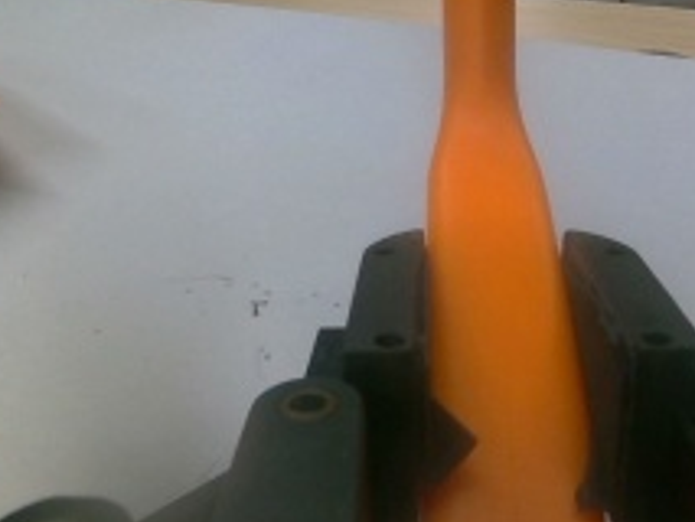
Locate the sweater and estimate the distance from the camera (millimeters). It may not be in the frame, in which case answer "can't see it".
can't see it
Can you tell if the orange handle at (x=494, y=285) is closer to the camera than the spot at (x=334, y=409)? True or false? It may not be in the frame, in which case answer "can't see it".
false
What's the camera depth reading for the spot at (x=112, y=135)? I need it in millimeters. Digits only.
379
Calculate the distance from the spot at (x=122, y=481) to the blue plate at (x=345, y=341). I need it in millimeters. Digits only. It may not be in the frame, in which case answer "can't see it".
can't see it
